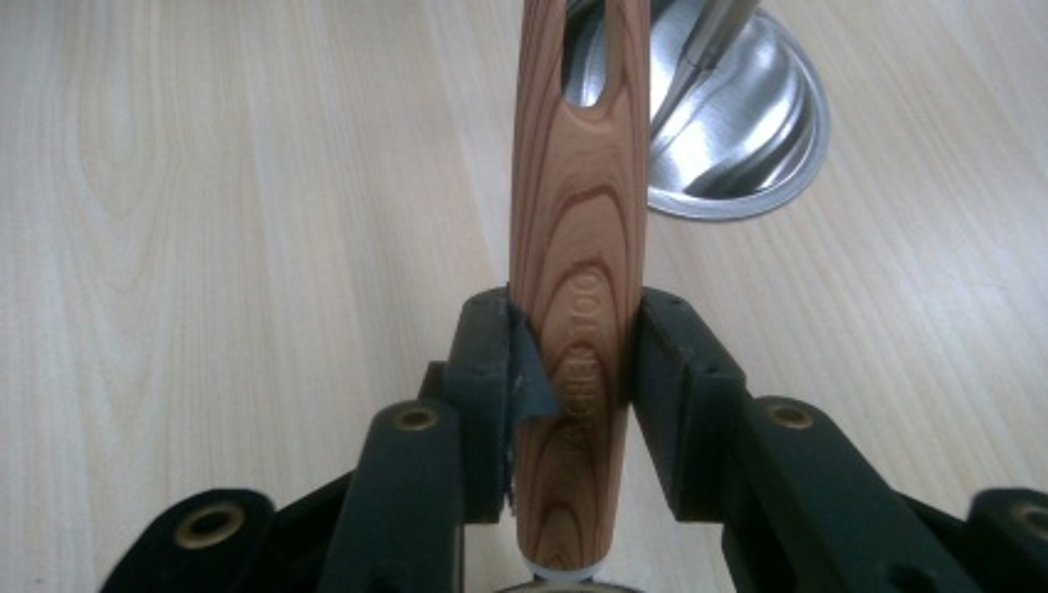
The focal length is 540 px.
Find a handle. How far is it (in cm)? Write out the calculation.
Location: (582, 248)
Opposite edges: (511, 282), (642, 286)
Size in the image = √((642 - 511)² + (286 - 282)²) = 131 px
Physical size ≈ 2.2 cm
Distance from the camera = focal length × physical size / size in the image = 540 × 2.2 / 131 = 9.1 cm
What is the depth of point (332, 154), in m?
0.217
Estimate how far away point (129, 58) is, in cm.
21.9
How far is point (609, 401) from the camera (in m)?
0.095
